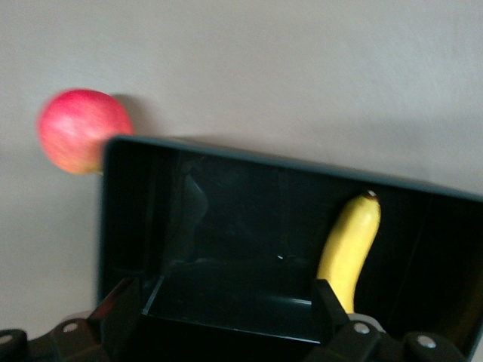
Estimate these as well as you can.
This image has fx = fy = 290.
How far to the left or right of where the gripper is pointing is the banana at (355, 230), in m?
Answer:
right: 0.119 m
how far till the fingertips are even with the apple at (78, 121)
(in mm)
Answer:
82 mm
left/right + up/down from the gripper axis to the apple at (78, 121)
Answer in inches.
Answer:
left: 4.9 in, then up: 4.2 in
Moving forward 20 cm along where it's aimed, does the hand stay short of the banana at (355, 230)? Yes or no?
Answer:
no
